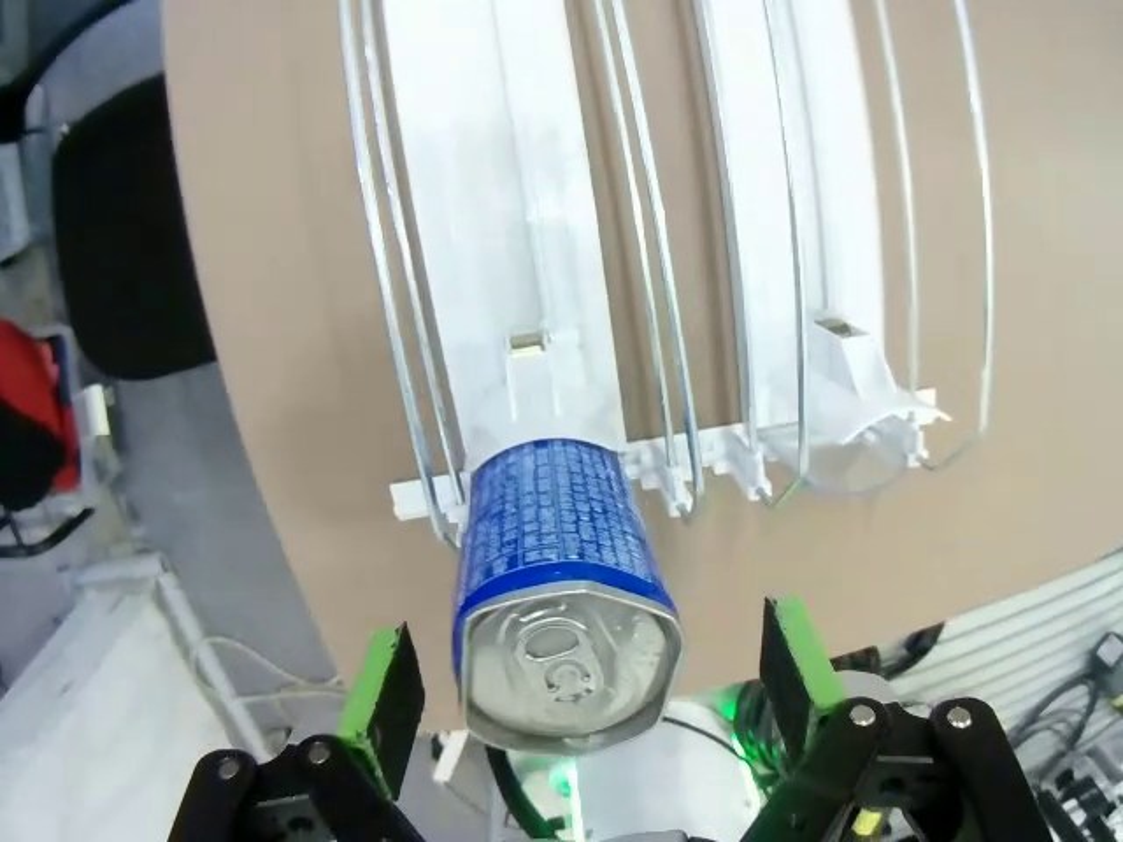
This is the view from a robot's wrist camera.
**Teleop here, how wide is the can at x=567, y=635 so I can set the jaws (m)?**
About 0.045 meters

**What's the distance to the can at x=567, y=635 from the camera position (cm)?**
About 12.5 centimeters

